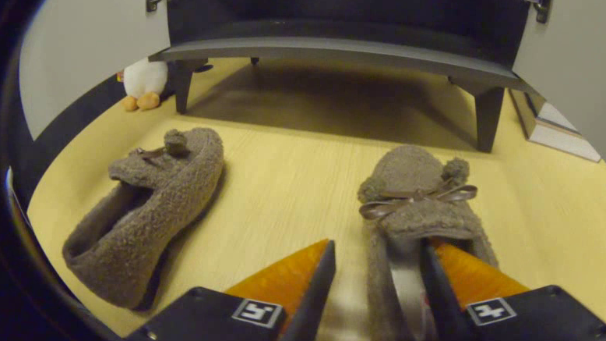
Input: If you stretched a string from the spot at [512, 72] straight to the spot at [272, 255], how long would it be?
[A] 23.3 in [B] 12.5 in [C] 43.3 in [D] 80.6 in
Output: [B] 12.5 in
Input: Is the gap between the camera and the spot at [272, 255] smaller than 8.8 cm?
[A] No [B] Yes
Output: [A] No
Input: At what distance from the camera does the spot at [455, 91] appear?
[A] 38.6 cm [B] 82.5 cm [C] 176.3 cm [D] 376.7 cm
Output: [A] 38.6 cm
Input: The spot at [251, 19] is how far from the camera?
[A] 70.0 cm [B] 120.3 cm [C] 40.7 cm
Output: [C] 40.7 cm
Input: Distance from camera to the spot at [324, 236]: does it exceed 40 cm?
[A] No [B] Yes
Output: [A] No
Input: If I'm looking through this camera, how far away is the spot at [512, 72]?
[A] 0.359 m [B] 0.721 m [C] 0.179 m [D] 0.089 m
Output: [C] 0.179 m
